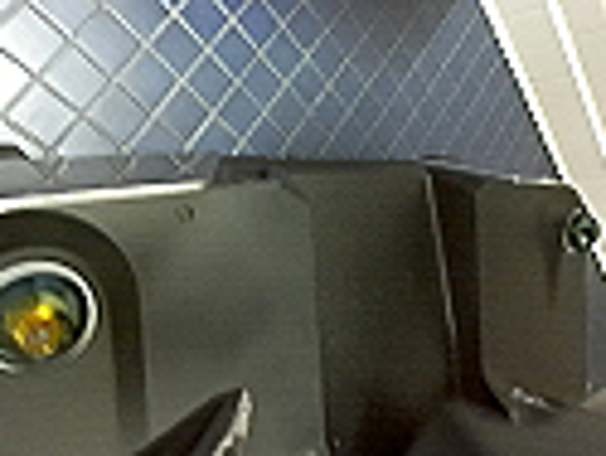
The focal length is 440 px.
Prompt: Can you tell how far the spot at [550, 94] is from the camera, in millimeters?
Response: About 853 mm.

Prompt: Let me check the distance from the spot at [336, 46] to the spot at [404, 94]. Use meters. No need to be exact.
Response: About 0.15 m.

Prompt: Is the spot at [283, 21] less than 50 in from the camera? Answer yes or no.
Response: Yes.

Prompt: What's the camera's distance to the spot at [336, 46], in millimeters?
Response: About 627 mm.

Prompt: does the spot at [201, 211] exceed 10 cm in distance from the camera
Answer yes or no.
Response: Yes.

